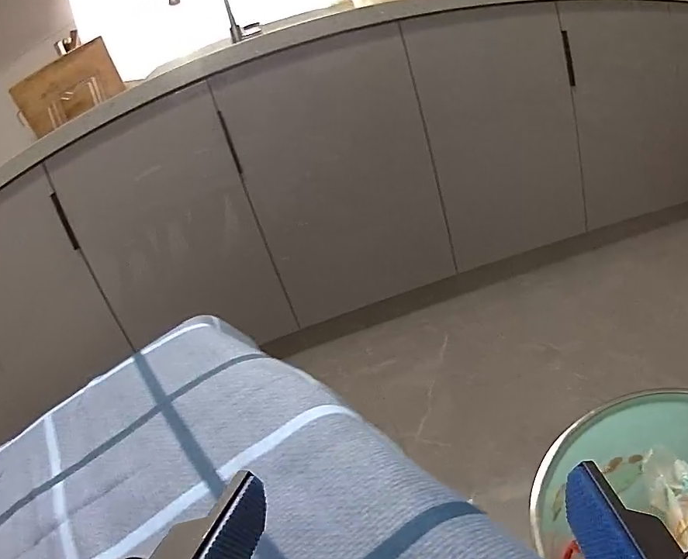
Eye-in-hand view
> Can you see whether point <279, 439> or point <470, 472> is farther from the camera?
point <470, 472>
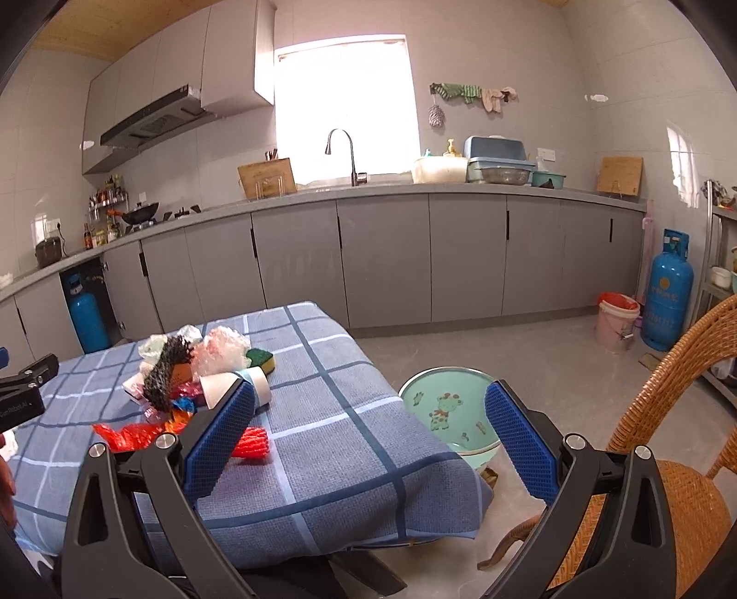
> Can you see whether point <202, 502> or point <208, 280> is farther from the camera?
point <208, 280>
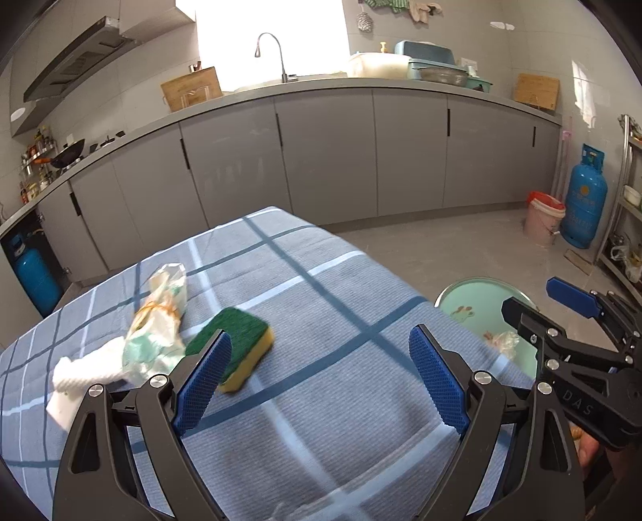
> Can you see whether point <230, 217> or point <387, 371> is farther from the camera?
point <230, 217>
